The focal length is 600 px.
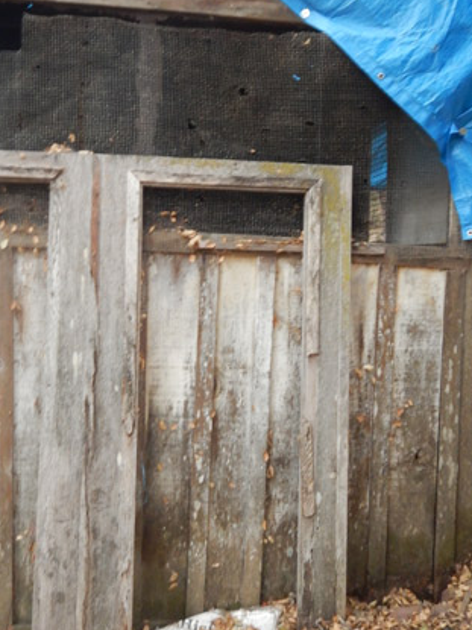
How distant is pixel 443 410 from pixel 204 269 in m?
1.30

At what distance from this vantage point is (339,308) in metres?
2.53

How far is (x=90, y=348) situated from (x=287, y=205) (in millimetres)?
1020

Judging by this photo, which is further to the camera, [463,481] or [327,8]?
[463,481]

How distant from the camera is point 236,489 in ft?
8.92

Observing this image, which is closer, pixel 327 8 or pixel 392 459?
pixel 327 8

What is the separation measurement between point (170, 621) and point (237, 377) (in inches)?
43.8

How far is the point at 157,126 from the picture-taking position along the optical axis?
8.16ft

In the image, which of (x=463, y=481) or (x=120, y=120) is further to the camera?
(x=463, y=481)

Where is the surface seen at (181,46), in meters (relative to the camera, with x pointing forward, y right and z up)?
(2.47, -0.23, 1.15)

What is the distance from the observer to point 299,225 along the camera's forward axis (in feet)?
8.47

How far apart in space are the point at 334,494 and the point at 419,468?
52cm

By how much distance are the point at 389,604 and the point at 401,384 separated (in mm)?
996

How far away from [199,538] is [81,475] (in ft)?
2.14

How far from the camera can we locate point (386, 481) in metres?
2.84

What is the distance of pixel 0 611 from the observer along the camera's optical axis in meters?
2.67

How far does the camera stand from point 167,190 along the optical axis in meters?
2.49

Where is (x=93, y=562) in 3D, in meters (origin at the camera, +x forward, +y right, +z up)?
(2.43, -0.56, -0.97)

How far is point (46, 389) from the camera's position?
93.9 inches

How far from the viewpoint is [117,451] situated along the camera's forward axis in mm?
2419

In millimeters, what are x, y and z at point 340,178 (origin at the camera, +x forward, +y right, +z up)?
(2487, 442, 577)
